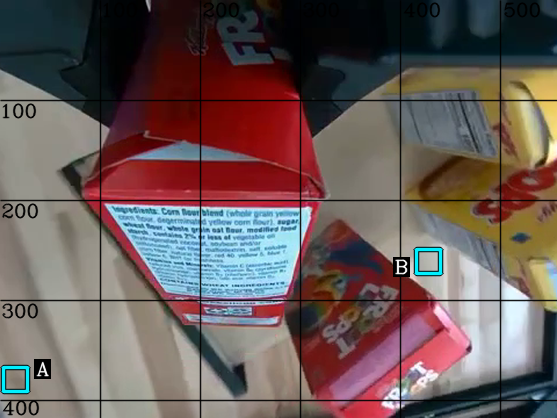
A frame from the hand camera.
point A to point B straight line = 21.0 in.
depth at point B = 19.4 in.
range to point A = 17.1 in.
